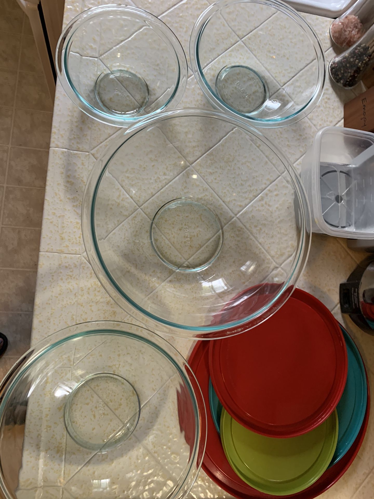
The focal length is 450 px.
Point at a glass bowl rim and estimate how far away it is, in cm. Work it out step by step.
Position in the image: (99, 259)
Opposite edges: (81, 215), (308, 241)
Size in the image = sqrt((308 - 81)^2 + (241 - 215)^2) = 228 px
Actual size ≈ 29.1 cm
Depth = focal length * actual size / size in the image = 450 * 29.1 / 228 = 57.4 cm
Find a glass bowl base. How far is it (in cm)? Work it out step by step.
Position in the image: (101, 411)
Opposite edges: (79, 444), (124, 379)
Size in the image = sqrt((124 - 79)^2 + (444 - 379)^2) = 79 px
Actual size ≈ 10.6 cm
Depth = focal length * actual size / size in the image = 450 * 10.6 / 79 = 60.4 cm
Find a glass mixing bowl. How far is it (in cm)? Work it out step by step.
Position in the image: (195, 223)
Opposite edges: (112, 143), (279, 305)
Size in the image = sqrt((279 - 112)^2 + (305 - 143)^2) = 233 px
Actual size ≈ 32.5 cm
Depth = focal length * actual size / size in the image = 450 * 32.5 / 233 = 62.8 cm
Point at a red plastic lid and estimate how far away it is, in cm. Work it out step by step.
Position in the image: (282, 369)
Opposite edges: (231, 414), (336, 322)
Size in the image = sqrt((336 - 231)^2 + (414 - 322)^2) = 140 px
Actual size ≈ 19.5 cm
Depth = focal length * actual size / size in the image = 450 * 19.5 / 140 = 62.7 cm
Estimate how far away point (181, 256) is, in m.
0.640
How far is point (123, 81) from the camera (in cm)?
64.1
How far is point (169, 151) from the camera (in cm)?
64.0
